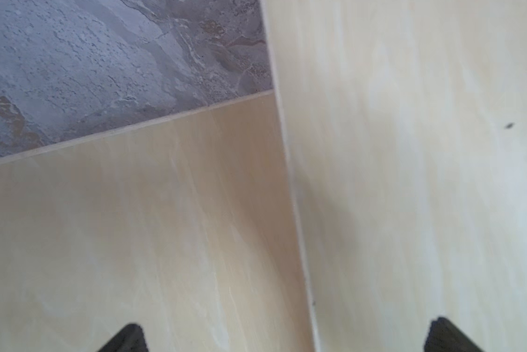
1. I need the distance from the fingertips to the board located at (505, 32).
Around 4.7 inches
